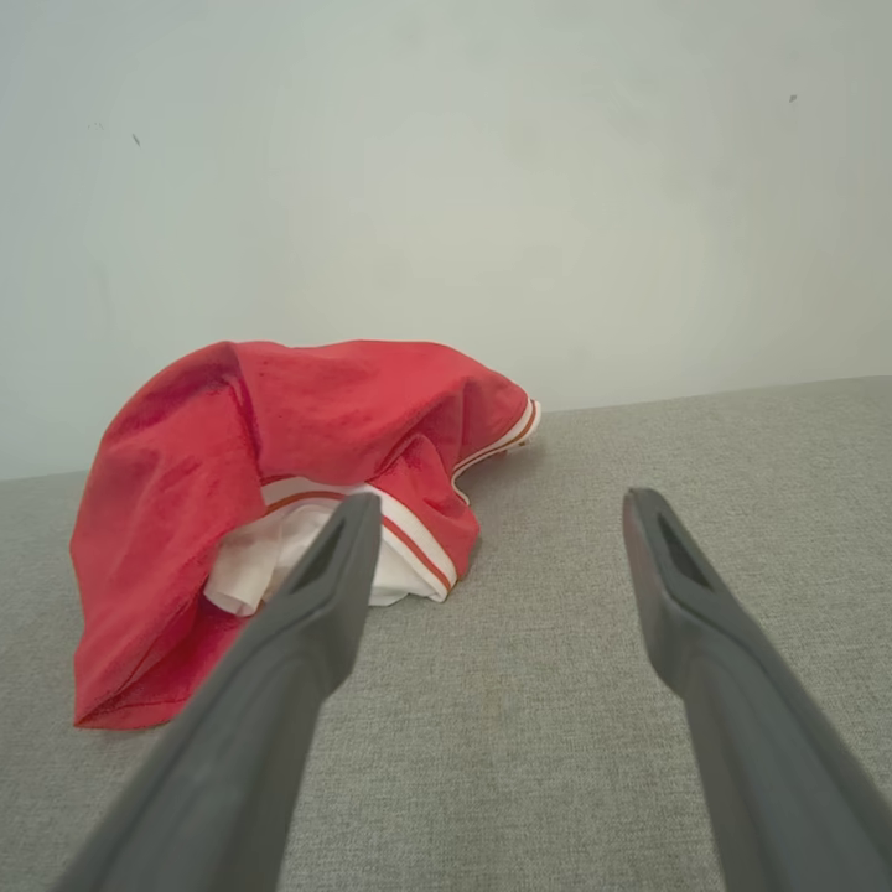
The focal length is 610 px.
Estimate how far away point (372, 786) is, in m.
0.207
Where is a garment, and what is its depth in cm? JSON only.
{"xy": [224, 472], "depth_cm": 24.3}
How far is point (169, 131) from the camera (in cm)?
52.5
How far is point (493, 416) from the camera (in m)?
0.330
